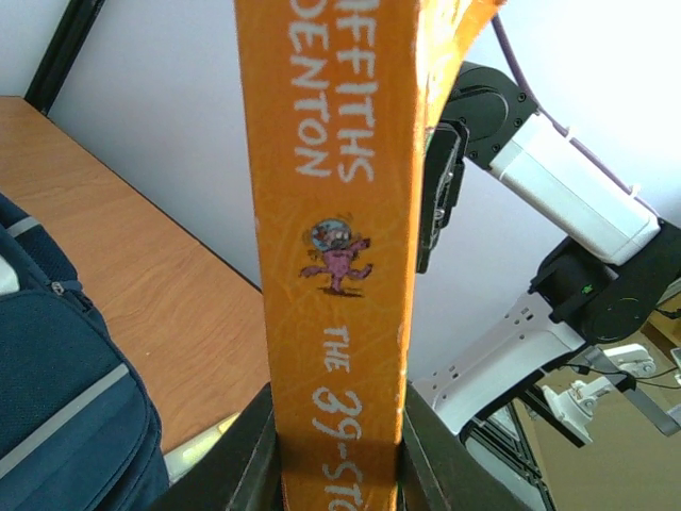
Please tell me whether point (504, 351) or point (462, 349) is farther from the camera.
Point (462, 349)
Tell me whether point (635, 133) is closer to the camera than point (118, 104). True or false?
True
Hey, which is nearer the camera, point (48, 278) or point (642, 23)?
Point (48, 278)
